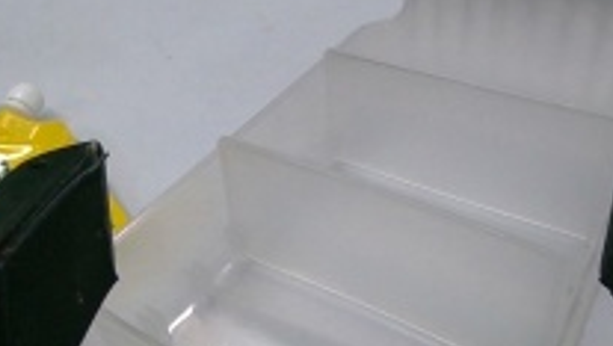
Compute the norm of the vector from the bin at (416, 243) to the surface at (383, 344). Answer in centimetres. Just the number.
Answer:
4.5
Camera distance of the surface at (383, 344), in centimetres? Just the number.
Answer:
23.2
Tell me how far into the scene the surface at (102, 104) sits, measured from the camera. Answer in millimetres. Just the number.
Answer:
383
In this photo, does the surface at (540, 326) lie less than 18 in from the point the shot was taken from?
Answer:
Yes
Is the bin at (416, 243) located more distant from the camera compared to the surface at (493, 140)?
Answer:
No
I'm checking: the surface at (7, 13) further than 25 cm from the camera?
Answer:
Yes
